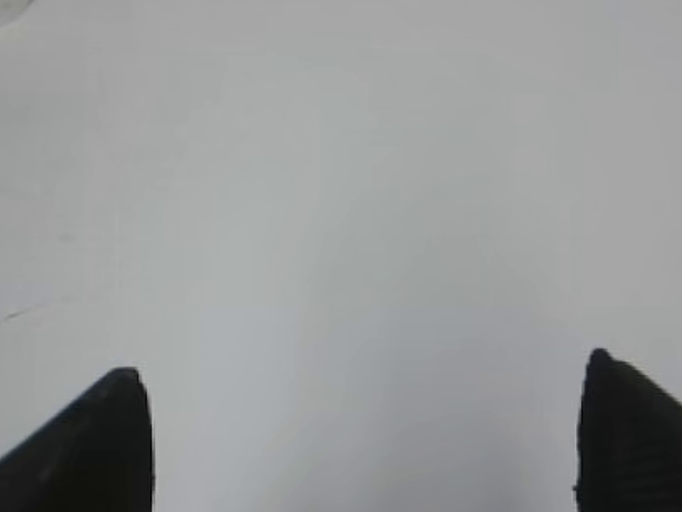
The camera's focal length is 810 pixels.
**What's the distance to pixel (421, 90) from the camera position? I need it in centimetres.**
The camera is 46.3 centimetres from pixel (421, 90).

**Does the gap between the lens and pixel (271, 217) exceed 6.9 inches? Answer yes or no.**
Yes

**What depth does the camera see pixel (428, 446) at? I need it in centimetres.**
Somewhere near 34.8 centimetres.

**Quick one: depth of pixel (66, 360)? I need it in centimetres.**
Estimated at 36.4 centimetres.

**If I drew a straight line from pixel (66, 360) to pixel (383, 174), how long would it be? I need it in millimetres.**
About 181 millimetres apart.

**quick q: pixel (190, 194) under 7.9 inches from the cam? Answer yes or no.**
No

